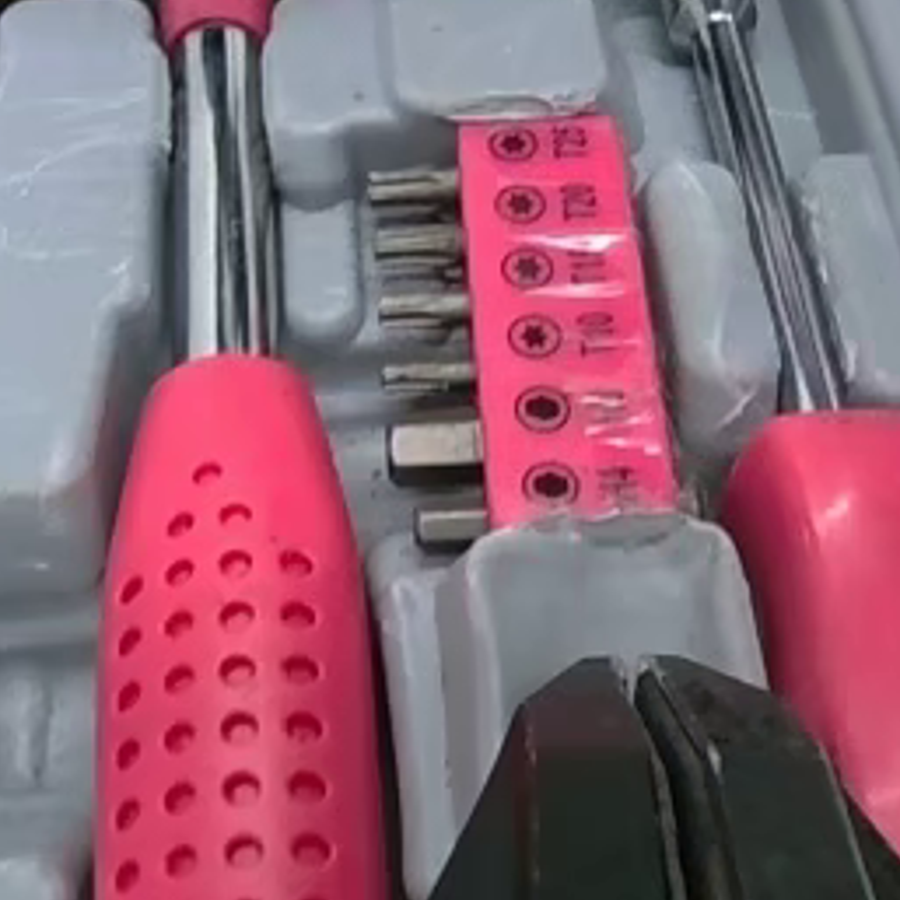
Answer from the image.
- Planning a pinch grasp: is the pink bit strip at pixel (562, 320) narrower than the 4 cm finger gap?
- yes
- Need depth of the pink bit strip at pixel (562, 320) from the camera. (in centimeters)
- 12.2 cm
